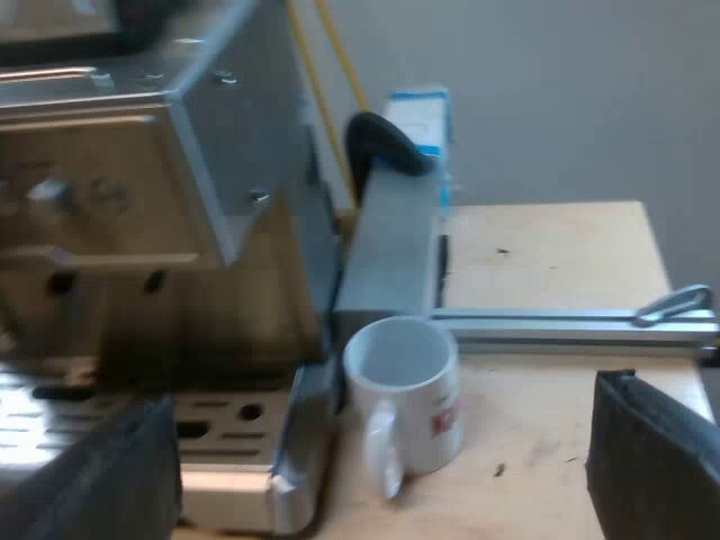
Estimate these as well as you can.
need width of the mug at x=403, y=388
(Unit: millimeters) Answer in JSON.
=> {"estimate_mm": 69}
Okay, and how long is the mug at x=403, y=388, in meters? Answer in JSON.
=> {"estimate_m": 0.118}
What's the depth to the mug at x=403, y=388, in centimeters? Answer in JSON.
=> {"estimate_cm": 45.5}
